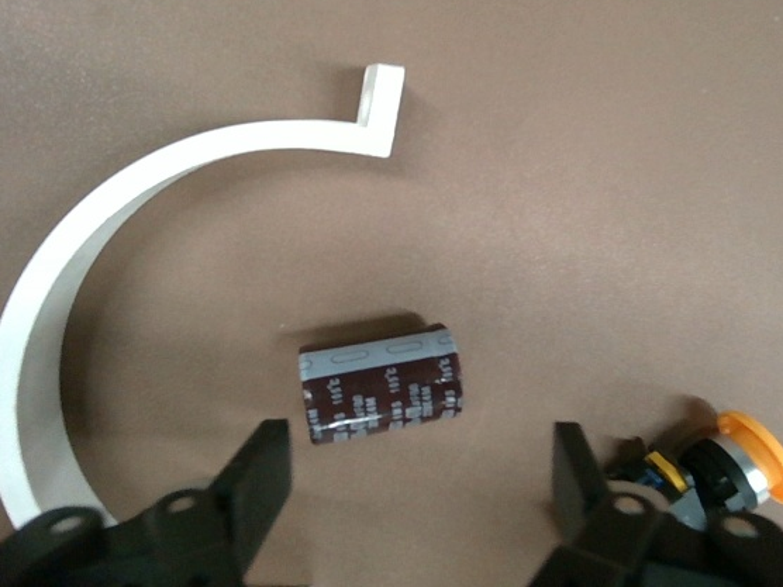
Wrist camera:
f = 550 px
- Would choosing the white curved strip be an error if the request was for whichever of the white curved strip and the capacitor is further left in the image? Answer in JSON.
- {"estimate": "no"}
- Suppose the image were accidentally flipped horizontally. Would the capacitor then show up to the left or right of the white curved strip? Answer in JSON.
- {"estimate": "left"}
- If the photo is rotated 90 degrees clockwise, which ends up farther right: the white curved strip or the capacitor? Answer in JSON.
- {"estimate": "the white curved strip"}
